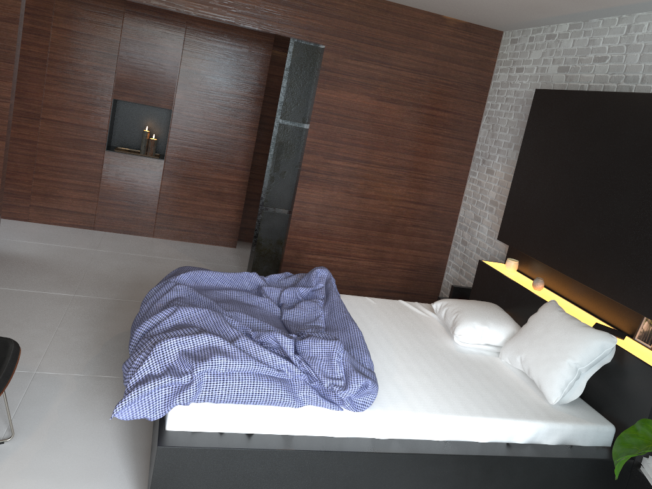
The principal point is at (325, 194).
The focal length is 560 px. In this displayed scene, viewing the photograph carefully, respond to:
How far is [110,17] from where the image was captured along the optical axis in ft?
17.0

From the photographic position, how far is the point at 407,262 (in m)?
5.04

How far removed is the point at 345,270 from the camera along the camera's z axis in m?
4.90

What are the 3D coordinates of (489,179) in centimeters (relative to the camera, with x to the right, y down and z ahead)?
(136, -13, 467)

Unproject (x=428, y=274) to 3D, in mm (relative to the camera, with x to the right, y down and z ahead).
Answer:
(934, 731, 5110)

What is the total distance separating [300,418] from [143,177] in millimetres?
3838

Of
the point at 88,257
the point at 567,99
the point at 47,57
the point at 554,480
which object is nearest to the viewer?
the point at 554,480

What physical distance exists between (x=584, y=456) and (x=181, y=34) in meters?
4.65

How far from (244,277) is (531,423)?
1.71m

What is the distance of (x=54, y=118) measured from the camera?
5231 mm

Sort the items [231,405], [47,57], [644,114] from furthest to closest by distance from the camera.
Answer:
[47,57], [644,114], [231,405]

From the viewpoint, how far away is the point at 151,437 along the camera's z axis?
2595mm

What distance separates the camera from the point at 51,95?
5185mm

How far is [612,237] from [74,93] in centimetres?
462

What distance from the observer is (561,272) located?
3.42 m

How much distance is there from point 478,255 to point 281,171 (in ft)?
5.82

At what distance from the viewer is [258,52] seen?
5.55 m

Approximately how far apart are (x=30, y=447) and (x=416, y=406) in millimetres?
1651

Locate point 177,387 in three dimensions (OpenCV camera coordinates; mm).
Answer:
(-559, 729, 2124)

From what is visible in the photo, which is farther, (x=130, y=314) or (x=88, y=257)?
(x=88, y=257)

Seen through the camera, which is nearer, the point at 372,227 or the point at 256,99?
the point at 372,227

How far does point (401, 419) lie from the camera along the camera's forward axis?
2.37 meters

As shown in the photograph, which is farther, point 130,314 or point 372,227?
point 372,227
